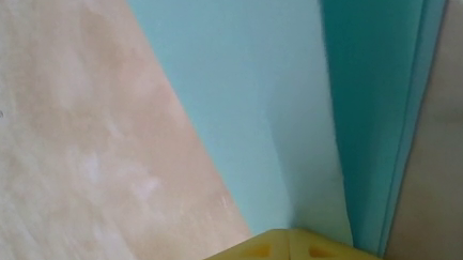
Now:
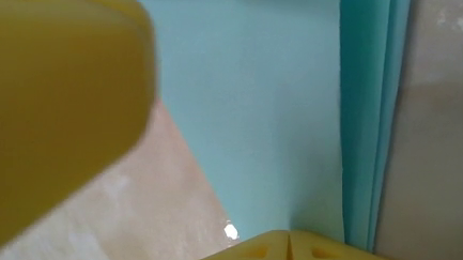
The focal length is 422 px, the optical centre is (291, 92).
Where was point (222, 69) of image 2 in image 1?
[268, 71]
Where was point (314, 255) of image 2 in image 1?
on the gripper
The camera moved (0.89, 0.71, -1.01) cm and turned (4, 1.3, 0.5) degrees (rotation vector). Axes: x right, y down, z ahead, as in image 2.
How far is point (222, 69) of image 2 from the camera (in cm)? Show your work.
In image 1: (268, 71)
Lens distortion: small
Without the rotation = (268, 71) rotated by (-4, -1.3, -0.5) degrees = (258, 101)
Parallax in x = 258 - 222 = 36 px
Pixels from centre = 258 - 291 = -33 px
Depth = (focal length * move right - pixels from centre * move ahead) / parallax = (422 * 0.89 - (-33) * (-1.01)) / 36 = (375.58 - 33.33) / 36 = 342.25 / 36 = 9.5 cm
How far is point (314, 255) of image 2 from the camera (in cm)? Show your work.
In image 1: it moves with the camera, so can't triangulate
Depth by eye ≈ 7.9 cm
